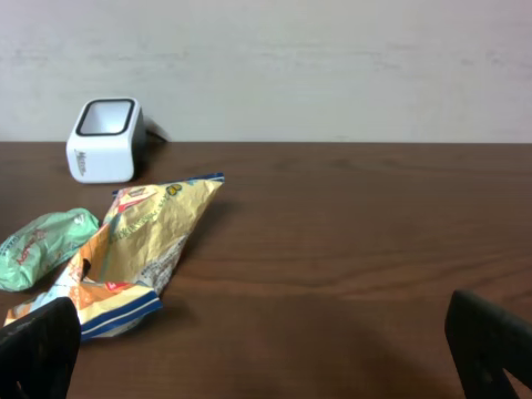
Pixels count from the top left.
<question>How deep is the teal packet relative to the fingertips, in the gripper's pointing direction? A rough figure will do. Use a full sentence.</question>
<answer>The teal packet lies ahead of the gripper tips, along the gripper axis, by 22 centimeters.</answer>
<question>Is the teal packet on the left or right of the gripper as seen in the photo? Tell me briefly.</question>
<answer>Measured against the claw, the teal packet lies left.</answer>
